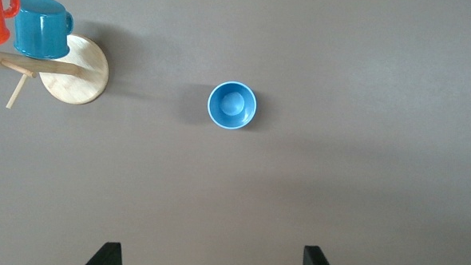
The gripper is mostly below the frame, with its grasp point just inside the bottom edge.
Prompt: Moving forward 20 cm along where it's aimed, does the hand stay short of the blue cup @ (x=44, y=23)?
Response: Yes

Prompt: To line the hand up with the blue cup @ (x=44, y=23), how far left or right, and how far up or down?
Response: 25.8 cm left and 21.2 cm up.

